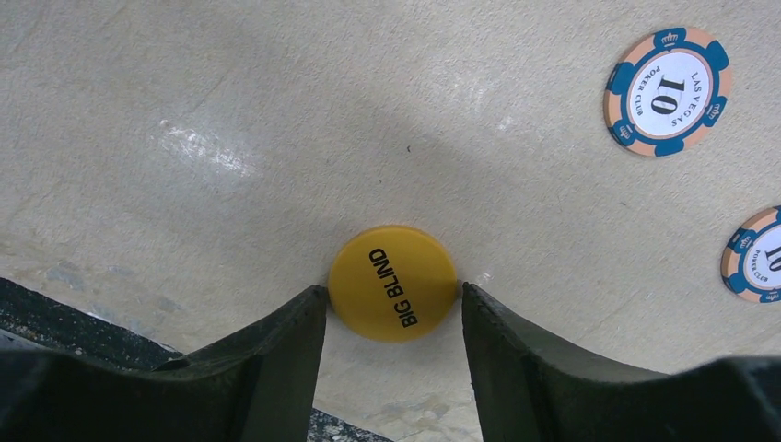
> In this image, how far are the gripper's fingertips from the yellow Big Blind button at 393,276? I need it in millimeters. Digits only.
9
